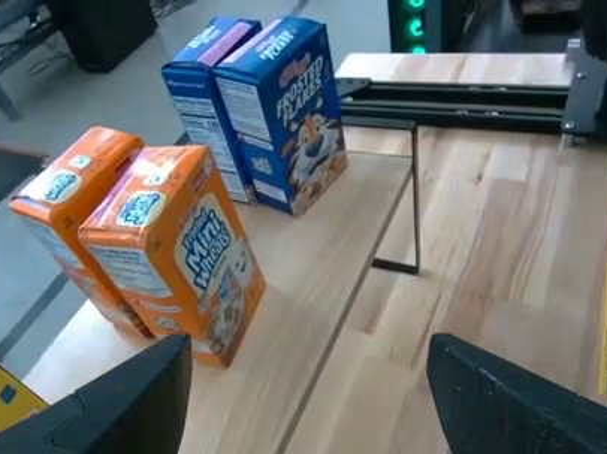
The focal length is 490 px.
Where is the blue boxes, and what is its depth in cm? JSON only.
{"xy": [256, 103], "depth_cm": 30.6}
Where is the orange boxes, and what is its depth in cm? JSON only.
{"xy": [157, 245], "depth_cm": 23.2}
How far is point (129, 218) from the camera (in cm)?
23.0
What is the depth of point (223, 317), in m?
0.291
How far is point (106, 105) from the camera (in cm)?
290.0
